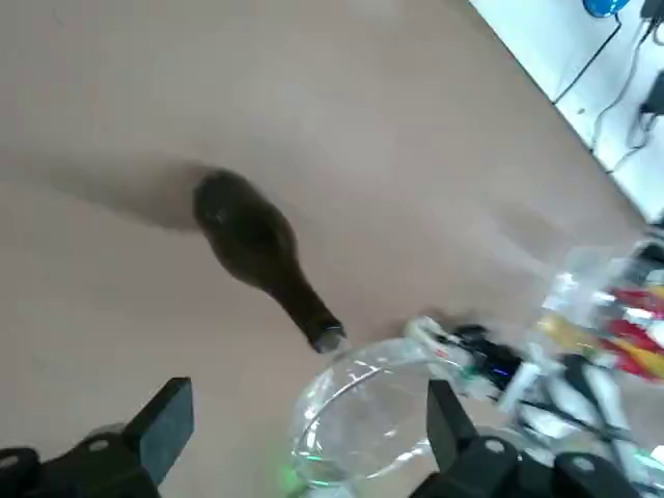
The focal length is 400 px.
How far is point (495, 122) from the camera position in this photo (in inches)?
27.45

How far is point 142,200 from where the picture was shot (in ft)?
1.555

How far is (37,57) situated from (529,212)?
0.861 meters

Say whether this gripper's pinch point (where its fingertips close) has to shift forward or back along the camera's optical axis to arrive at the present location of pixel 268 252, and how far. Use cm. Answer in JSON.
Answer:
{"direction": "forward", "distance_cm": 22.6}

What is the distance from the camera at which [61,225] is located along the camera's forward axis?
0.444 m

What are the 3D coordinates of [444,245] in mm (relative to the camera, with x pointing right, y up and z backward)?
(214, 18, -779)

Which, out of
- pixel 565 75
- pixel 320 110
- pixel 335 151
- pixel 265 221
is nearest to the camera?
pixel 265 221

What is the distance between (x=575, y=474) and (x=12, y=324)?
57.1 cm

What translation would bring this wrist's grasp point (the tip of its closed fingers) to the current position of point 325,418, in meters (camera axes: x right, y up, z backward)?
(0.003, -0.044, -0.076)

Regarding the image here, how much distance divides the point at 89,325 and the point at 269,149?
32.1 centimetres

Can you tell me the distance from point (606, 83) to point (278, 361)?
835 millimetres

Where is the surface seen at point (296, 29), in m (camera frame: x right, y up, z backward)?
(-0.044, 0.265, -0.471)

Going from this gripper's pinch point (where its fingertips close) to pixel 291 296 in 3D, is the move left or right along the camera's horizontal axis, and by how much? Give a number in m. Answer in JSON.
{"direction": "left", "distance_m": 0.028}

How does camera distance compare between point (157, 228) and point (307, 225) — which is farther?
point (307, 225)

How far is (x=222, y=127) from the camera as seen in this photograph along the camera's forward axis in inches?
18.93

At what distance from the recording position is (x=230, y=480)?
785 millimetres

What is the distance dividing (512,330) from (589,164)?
45.3 centimetres

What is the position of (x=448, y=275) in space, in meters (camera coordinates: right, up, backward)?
(0.236, -0.043, -0.828)

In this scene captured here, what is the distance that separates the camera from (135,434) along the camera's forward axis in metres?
0.107

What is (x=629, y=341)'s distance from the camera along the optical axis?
991 millimetres

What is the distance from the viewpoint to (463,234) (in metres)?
0.791

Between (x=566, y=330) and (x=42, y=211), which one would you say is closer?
(x=42, y=211)

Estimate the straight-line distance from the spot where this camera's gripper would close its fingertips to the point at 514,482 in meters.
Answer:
0.083

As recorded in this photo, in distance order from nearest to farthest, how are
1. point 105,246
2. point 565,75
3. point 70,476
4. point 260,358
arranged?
point 70,476, point 105,246, point 260,358, point 565,75

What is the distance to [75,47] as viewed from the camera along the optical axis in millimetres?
382

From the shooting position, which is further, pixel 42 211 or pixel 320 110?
pixel 320 110

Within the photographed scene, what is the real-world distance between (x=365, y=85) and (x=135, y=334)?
46.2 cm
